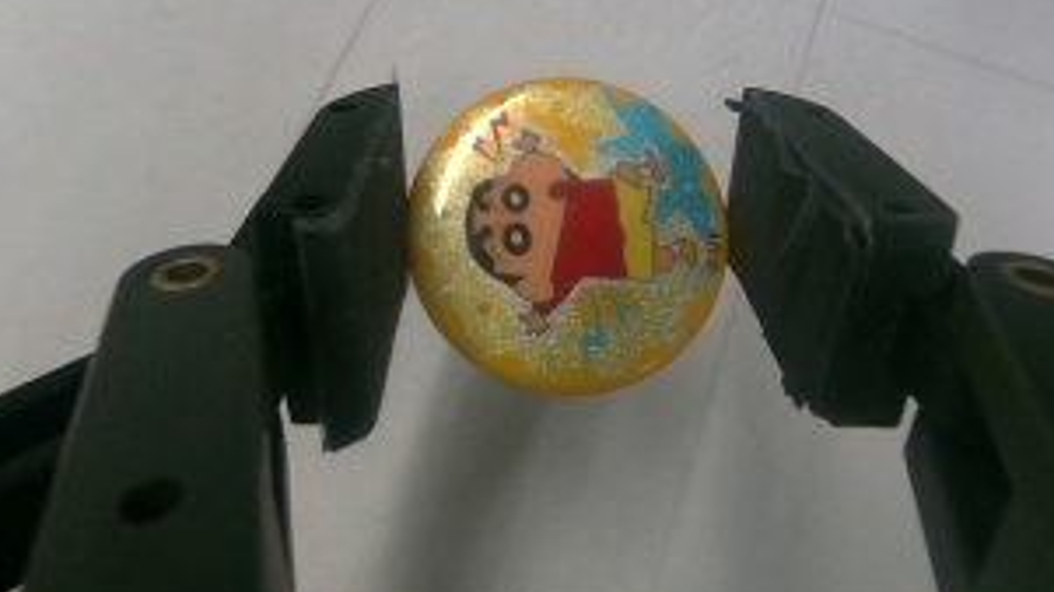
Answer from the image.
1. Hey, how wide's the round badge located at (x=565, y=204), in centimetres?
4
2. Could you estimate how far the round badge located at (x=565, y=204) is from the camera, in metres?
0.09
